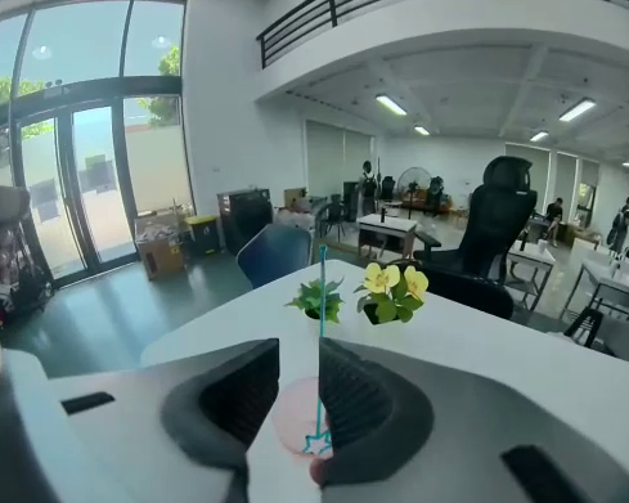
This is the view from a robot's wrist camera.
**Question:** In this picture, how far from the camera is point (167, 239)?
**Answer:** Maybe 1.91 m.

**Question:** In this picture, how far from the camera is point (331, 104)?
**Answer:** Maybe 3.61 m.

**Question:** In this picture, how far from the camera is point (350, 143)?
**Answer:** Maybe 4.79 m.

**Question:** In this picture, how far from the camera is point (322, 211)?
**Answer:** Maybe 3.71 m.

